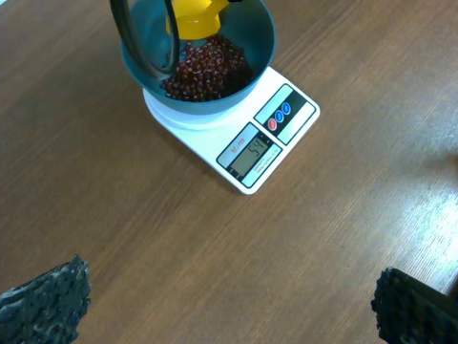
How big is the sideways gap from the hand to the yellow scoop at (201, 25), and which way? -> 4.2 centimetres to the left.
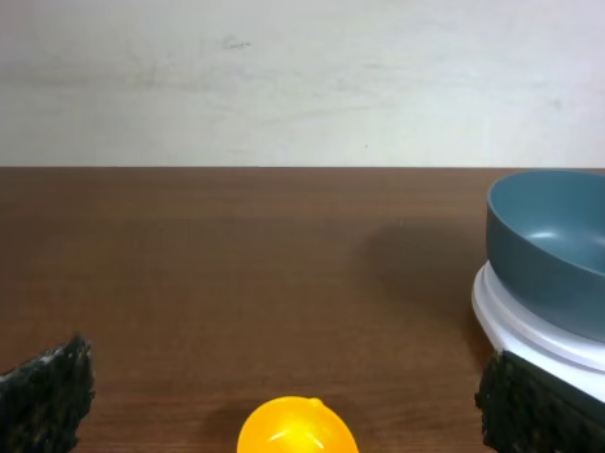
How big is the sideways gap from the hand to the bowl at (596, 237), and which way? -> 26.5 centimetres to the right.
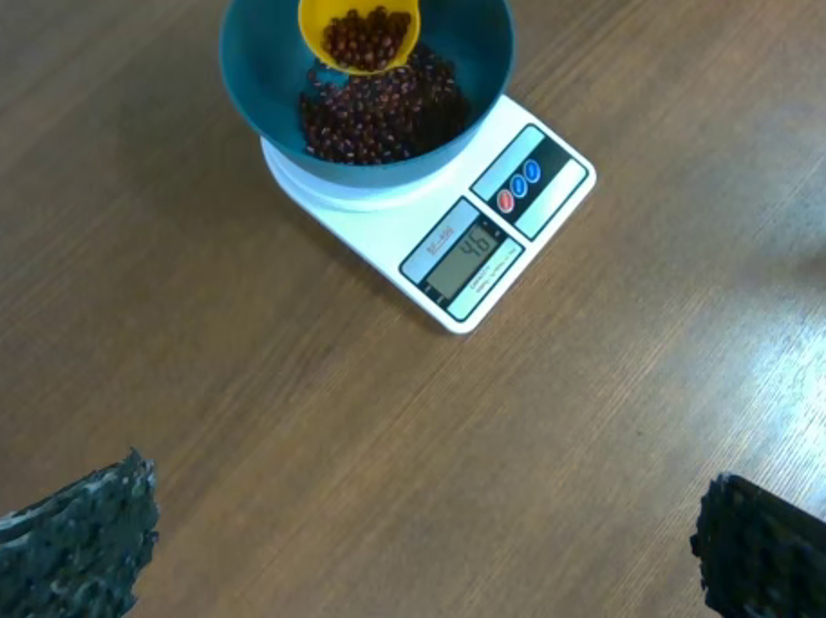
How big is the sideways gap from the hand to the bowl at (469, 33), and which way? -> 2.1 centimetres to the right.
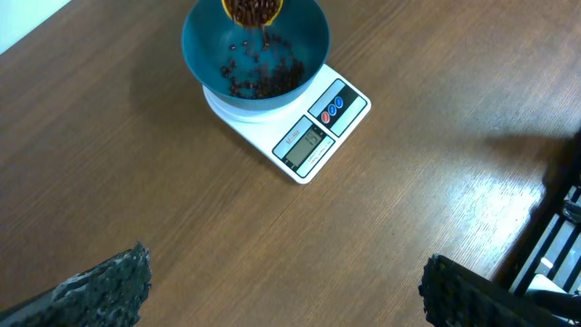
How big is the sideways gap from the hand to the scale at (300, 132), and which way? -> 1.2 centimetres to the right.
